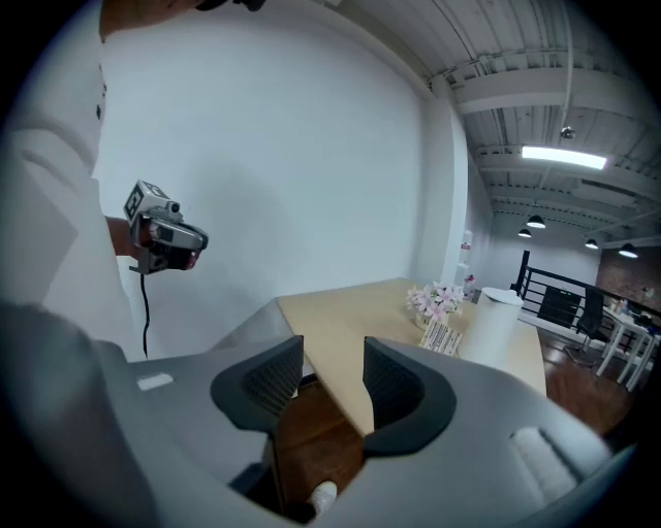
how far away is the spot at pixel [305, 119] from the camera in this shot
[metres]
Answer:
Close to 0.582 metres.
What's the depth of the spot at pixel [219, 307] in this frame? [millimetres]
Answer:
Roughly 578 millimetres.
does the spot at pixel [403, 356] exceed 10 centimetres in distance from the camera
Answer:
No
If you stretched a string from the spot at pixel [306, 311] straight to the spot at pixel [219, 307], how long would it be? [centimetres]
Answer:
The distance is about 38.3 centimetres.
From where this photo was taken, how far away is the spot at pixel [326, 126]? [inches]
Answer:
25.3 inches, roughly.
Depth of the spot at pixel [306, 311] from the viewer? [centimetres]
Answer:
Close to 64.9 centimetres.
